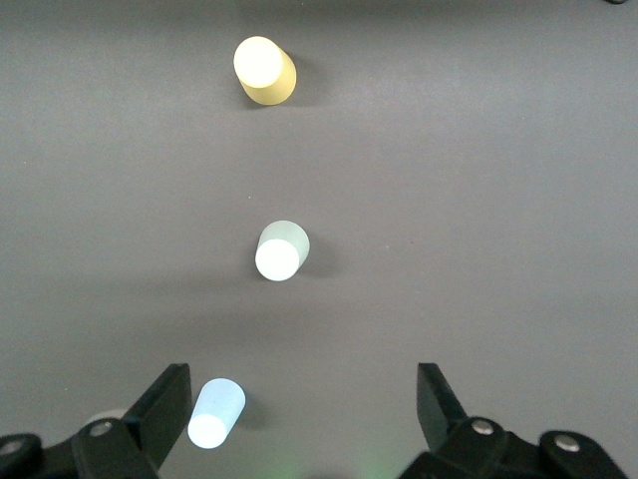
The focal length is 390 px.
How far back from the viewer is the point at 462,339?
2.000 feet

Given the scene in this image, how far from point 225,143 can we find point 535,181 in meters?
0.449

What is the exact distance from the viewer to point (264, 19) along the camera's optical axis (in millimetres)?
514

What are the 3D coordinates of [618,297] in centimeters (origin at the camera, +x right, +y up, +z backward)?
(45.8, -8.8, -58.9)

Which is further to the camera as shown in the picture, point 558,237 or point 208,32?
point 558,237

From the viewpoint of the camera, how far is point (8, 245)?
0.591m

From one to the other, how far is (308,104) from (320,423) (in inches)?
20.12

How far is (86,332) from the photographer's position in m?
0.620

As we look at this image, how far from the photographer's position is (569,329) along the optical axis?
60.2 centimetres

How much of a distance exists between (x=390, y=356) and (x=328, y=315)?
0.399 feet

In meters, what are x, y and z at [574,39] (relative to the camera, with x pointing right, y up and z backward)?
(0.339, 0.270, -0.512)

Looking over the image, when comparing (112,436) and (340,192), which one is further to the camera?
(340,192)

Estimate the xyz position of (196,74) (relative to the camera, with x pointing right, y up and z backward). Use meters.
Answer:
(-0.173, 0.231, -0.531)

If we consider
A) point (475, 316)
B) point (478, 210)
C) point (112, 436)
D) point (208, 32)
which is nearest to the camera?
point (112, 436)

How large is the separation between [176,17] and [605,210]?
66.5cm

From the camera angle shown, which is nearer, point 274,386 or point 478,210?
point 478,210

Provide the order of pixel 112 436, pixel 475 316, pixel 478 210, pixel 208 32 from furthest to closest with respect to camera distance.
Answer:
pixel 475 316 → pixel 478 210 → pixel 208 32 → pixel 112 436

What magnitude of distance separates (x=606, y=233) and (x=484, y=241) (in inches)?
7.10

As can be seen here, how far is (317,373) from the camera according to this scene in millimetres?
628

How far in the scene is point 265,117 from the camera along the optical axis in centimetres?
54.2

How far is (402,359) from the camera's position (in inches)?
24.39

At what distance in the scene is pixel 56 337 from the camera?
62.3 cm

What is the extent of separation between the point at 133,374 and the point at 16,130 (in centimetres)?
41.1
